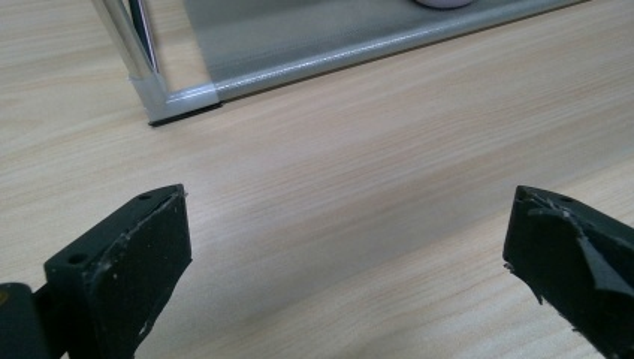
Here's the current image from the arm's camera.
Input: hey which is further back, the surface at (278, 283) or the surface at (356, 145)
Output: the surface at (356, 145)
Input: depth of the surface at (81, 68)
In mm, please.
Output: ~190mm
Input: What's the range from the camera to the surface at (367, 48)? In mm, please.
Output: ~188mm
Input: What's farther from the viewpoint: the surface at (289, 109) or the surface at (356, 226)?
Output: the surface at (289, 109)
Input: Quick check: how far is the surface at (367, 48) from the surface at (81, 68)? In mm, please.
Output: ~169mm
Input: Give me the depth of the surface at (30, 100). In mm, please.
Output: ~176mm
